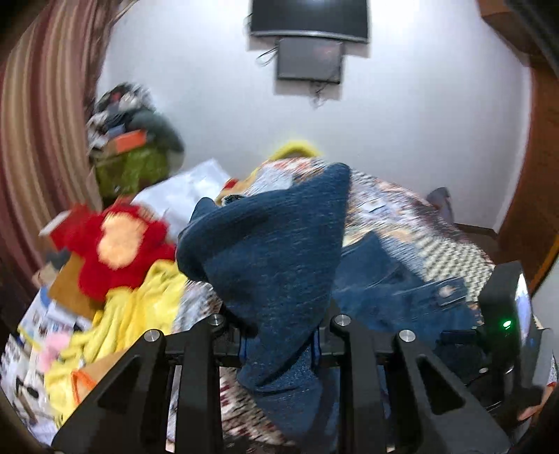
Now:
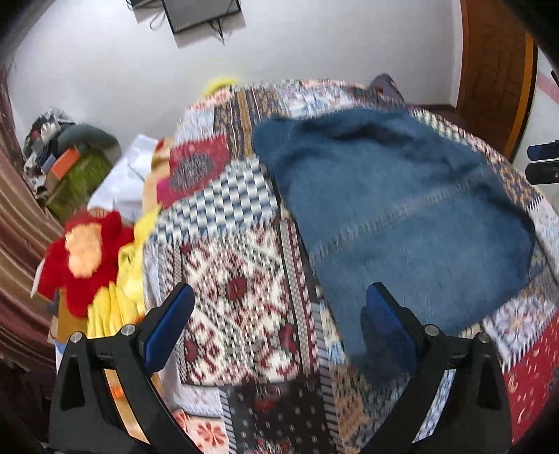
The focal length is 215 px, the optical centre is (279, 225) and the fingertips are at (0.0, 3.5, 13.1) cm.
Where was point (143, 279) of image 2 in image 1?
[178, 309]
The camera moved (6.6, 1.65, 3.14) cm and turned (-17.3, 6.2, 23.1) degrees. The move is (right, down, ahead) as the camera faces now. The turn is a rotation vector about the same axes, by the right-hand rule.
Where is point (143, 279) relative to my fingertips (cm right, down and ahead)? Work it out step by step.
Match in image 1: (178, 309)
Lens distortion: too large to triangulate
Depth by eye ≈ 26.0 cm
Right of the camera ≈ -20.0 cm
Down from the camera ≈ 7.9 cm
From the fingertips = (right, down, depth) − fingertips = (-20.0, 7.9, 26.0) − (0.0, 3.5, 13.1) = (-20.0, 4.4, 12.9) cm
Is that point where the fingertips would close? no
